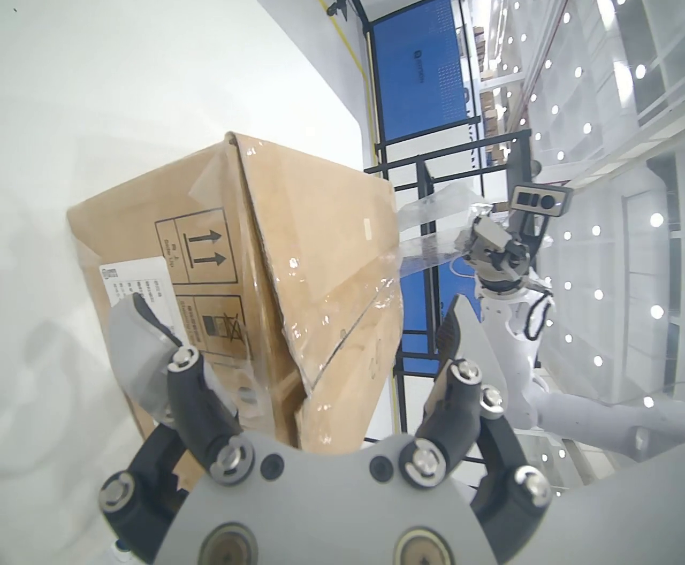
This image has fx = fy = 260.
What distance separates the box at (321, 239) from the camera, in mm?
Around 154 millimetres

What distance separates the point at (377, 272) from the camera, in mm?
Around 248 millimetres

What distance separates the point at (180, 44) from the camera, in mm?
Around 239 millimetres

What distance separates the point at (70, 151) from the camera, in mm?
Around 165 millimetres

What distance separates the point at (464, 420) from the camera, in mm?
Around 66 millimetres

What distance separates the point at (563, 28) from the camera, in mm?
Around 3114 millimetres

